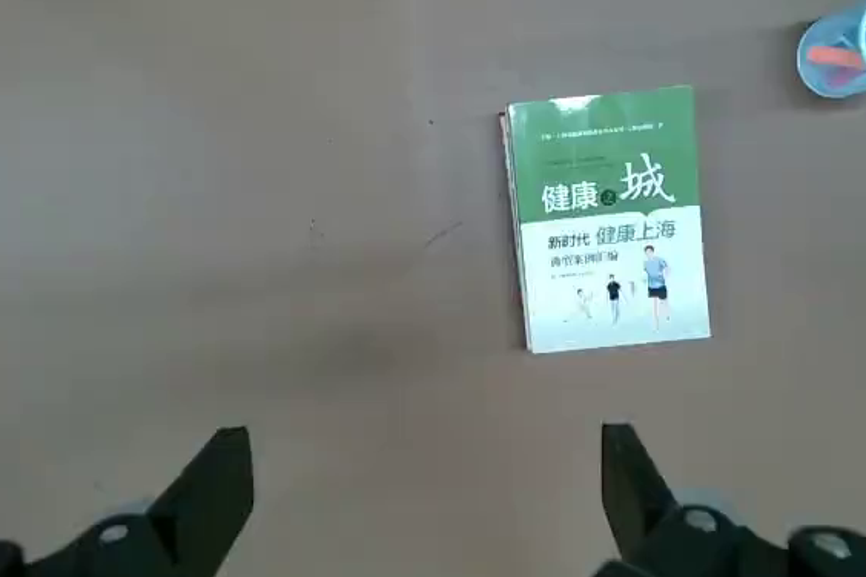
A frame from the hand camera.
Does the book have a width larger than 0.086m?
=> yep
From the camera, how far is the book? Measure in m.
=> About 0.558m.
